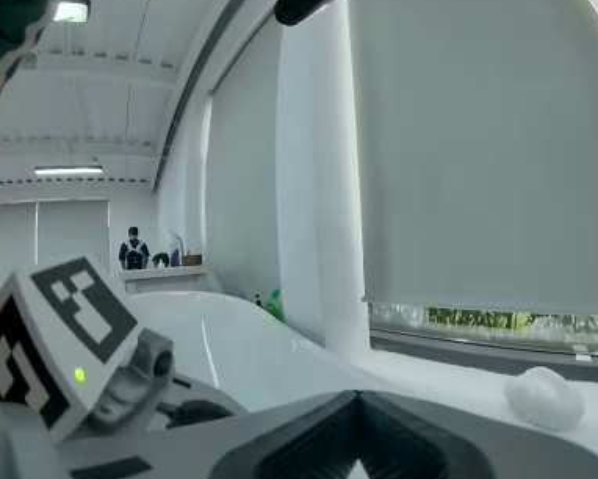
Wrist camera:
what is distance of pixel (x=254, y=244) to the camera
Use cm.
Maybe 116.5cm.

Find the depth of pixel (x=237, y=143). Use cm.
Close to 137.8cm.

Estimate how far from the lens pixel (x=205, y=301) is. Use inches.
It's roughly 32.8in from the lens.

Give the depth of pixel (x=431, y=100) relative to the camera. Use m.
I'd estimate 0.489m.

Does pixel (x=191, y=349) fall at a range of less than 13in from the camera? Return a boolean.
False

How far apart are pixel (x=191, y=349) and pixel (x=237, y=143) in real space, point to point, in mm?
Around 1118mm, point to point.

